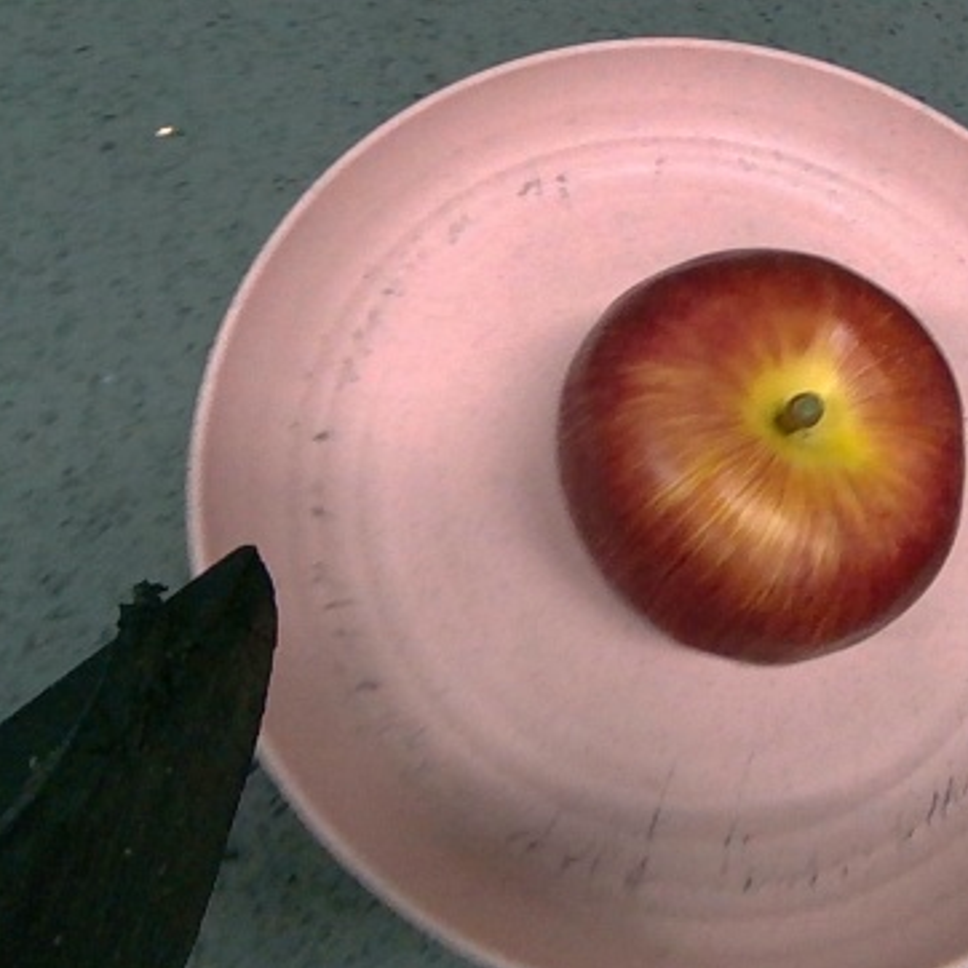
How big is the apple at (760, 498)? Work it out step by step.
True size ≈ 7.5 cm
Edge pixels: (760, 250), (760, 661)
Size in pixels = 661 − 250 = 411 px
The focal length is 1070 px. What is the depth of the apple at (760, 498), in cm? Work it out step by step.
Depth = focal length × true size ÷ size in pixels = 1070 × 7.5 ÷ 411 = 19.5 cm
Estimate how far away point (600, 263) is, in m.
0.272
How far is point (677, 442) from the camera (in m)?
0.183
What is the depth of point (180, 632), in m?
0.085
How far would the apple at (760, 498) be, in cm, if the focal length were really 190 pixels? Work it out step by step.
Depth = focal length × true size ÷ size in pixels = 190 × 7.5 ÷ 411 = 3.5 cm
